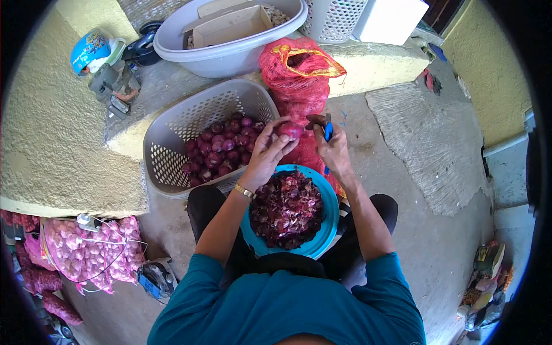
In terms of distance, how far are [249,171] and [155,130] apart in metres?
0.420

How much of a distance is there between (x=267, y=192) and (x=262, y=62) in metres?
0.478

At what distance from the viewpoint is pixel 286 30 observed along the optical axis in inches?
15.37

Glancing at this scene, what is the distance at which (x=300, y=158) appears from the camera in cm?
82.4

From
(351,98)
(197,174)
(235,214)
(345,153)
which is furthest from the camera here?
(351,98)

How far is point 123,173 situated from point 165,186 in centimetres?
44.8

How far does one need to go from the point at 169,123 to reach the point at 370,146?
3.287ft

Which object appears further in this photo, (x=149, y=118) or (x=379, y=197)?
(x=149, y=118)

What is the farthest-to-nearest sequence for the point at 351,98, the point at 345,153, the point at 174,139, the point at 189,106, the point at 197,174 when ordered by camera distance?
the point at 351,98
the point at 197,174
the point at 174,139
the point at 189,106
the point at 345,153

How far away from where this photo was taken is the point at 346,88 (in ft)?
2.928

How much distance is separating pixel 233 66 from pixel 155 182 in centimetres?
45.0

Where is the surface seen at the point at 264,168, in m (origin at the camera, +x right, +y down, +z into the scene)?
(-0.010, -0.009, 0.349)

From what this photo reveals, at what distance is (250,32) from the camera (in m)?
0.521

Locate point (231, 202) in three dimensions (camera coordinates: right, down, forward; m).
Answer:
(-0.078, 0.060, 0.355)

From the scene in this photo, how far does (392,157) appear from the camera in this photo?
878 millimetres

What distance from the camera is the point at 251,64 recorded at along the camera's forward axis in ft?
1.681

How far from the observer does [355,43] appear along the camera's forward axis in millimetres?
623

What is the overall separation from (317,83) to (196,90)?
17.46 inches

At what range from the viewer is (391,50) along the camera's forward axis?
0.625 meters

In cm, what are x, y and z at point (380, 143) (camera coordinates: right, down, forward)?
(65.7, -17.2, 89.4)

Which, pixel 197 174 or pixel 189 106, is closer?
pixel 189 106

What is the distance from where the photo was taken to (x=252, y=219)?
2.382 ft

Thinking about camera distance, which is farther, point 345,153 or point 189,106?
point 189,106
